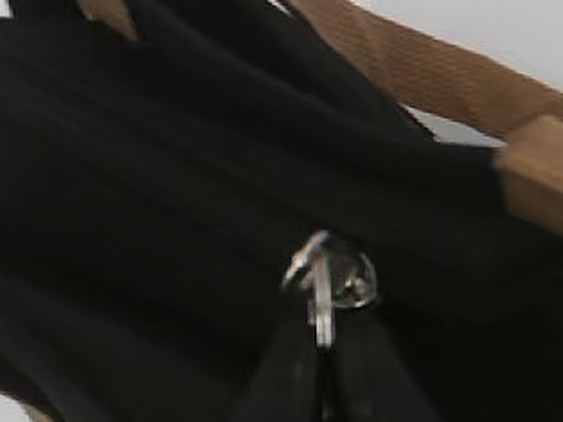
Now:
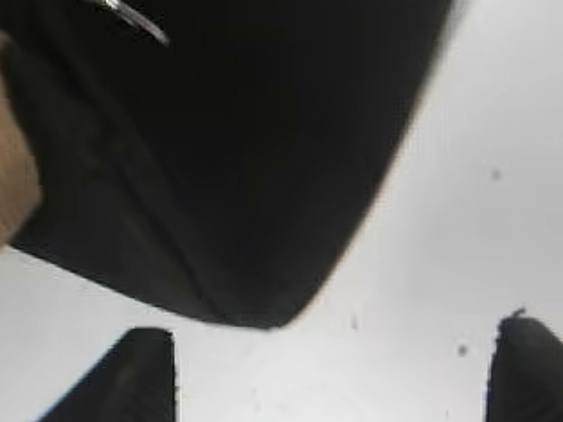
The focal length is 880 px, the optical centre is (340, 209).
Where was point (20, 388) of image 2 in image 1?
out of view
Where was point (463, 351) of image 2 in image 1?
out of view
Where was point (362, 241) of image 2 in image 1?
out of view
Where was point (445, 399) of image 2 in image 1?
out of view
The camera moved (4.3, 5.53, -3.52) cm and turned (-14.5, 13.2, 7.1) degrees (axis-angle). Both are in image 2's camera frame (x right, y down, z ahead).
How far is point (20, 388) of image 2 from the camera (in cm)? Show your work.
Match in image 1: out of view, so can't triangulate
Depth ≈ 36.4 cm
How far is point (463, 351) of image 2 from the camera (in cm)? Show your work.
Match in image 1: out of view, so can't triangulate
Depth ≈ 33.8 cm
